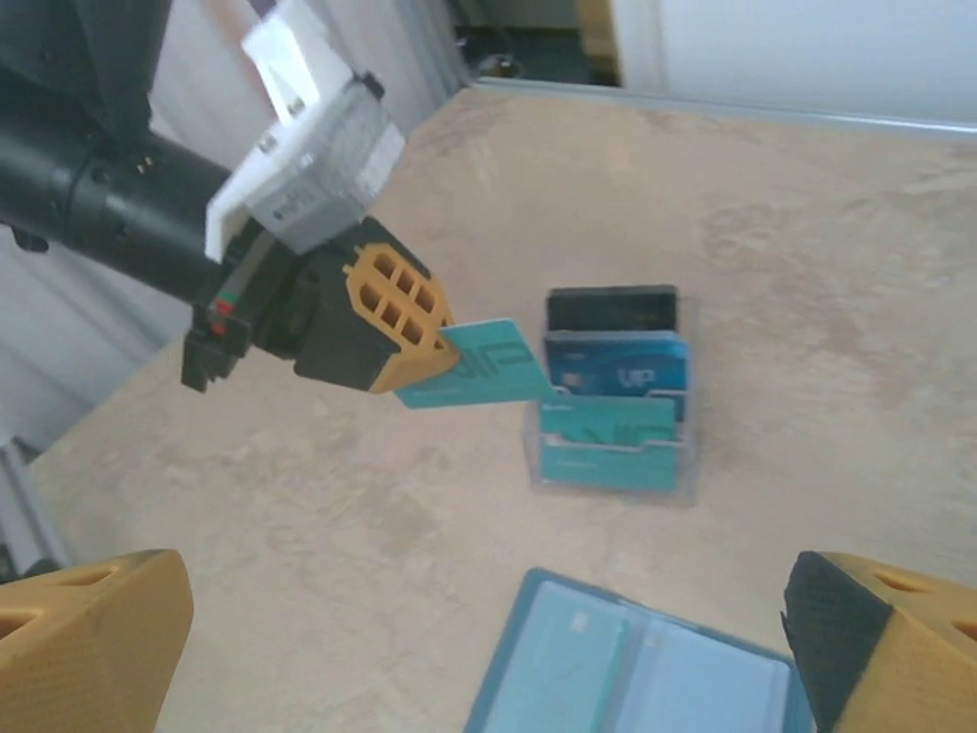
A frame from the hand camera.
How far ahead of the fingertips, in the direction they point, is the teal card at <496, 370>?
6.9 inches
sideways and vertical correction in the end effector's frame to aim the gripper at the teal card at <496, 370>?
0.1 inches right and 2.1 inches down
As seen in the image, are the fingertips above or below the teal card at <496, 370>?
below
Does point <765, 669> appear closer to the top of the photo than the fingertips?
no
